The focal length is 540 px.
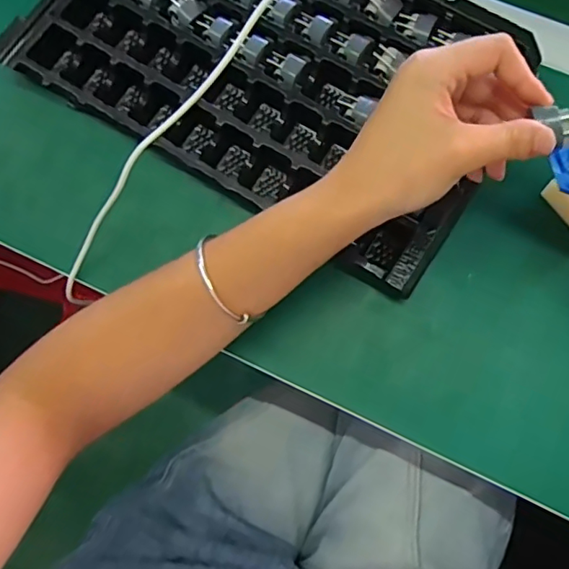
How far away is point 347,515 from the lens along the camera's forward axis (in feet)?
1.457

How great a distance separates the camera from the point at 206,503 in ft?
1.511

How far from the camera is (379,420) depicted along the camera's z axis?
36.3cm

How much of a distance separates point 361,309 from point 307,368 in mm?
55

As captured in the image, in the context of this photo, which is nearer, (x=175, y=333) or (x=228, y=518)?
(x=175, y=333)

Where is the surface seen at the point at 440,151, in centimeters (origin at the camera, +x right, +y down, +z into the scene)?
(8.1, -6.9, 27.0)

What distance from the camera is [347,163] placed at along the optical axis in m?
0.297

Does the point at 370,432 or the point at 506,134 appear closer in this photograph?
the point at 506,134

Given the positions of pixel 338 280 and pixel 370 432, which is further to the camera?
pixel 370 432

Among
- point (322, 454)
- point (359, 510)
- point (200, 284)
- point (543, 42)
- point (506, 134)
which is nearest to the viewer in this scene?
point (506, 134)

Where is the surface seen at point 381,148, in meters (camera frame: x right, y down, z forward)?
(0.053, -0.073, 0.284)

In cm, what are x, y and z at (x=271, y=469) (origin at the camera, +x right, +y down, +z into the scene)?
(-0.9, 15.8, 47.7)

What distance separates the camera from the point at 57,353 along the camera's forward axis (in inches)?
13.22

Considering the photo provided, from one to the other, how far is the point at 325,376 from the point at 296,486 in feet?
0.498

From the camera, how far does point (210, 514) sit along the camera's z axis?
1.499 feet

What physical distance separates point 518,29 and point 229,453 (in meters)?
0.414

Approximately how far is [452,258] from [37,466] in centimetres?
28.0

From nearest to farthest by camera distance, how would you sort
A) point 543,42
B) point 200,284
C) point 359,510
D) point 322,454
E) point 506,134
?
point 506,134
point 200,284
point 543,42
point 359,510
point 322,454

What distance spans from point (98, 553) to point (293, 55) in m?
0.425

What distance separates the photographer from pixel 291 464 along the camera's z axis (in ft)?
1.567

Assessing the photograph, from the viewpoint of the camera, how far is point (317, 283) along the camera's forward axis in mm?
373

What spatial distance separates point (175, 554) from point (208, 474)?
6.1cm

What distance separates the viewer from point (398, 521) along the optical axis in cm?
42.2
